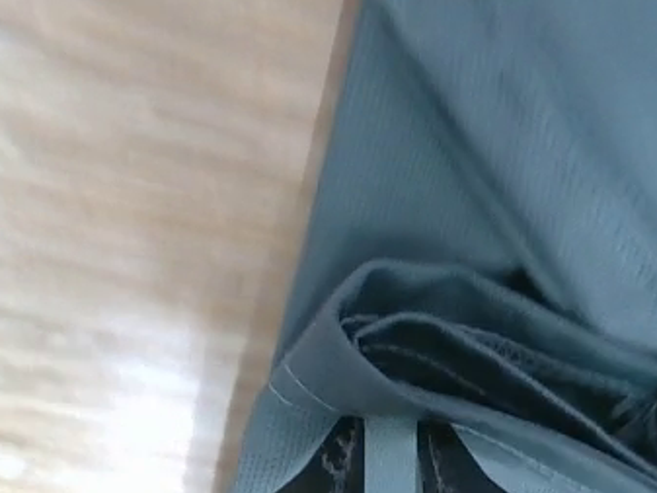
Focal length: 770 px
spatial distance point 45,464 to point 441,488 (centimeters): 9.7
camera range to point 164,240 (centimeters): 14.8
farther from viewpoint point 441,488 vs point 131,349: point 131,349
point 390,449 depth (centimeters): 15.6
straight-line distance point 390,449 to point 131,349 (centimeters): 5.6
point 123,431 camera depth (centimeters): 16.2
estimated depth of point 108,449 (centimeters): 16.3
real distance point 123,431 to point 108,449 (centimeters): 0.6
